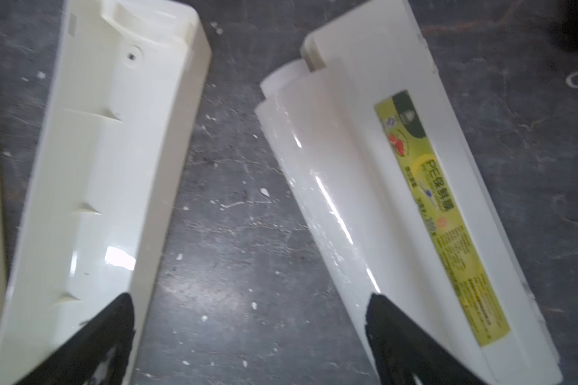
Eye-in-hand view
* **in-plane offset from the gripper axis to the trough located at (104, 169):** 15.0cm to the left, then 2.6cm down
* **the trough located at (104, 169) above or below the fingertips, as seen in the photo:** above
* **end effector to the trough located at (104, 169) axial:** 14.8cm
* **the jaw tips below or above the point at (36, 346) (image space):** above
